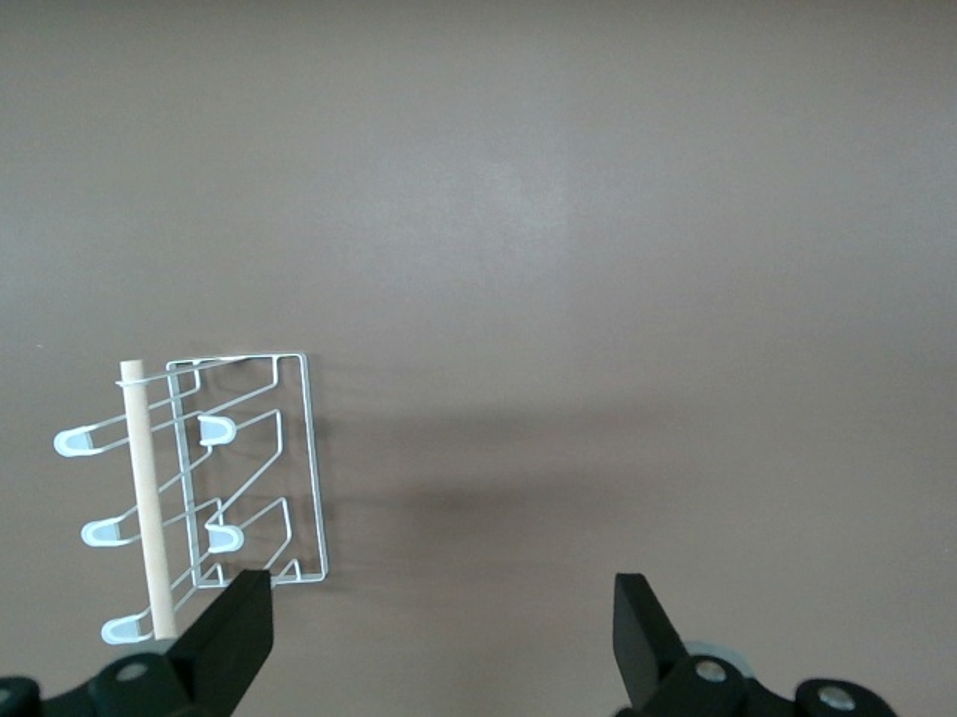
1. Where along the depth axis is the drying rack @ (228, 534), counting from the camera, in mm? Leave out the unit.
423
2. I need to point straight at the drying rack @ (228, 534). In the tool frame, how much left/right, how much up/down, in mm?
177 to the left; 84 down
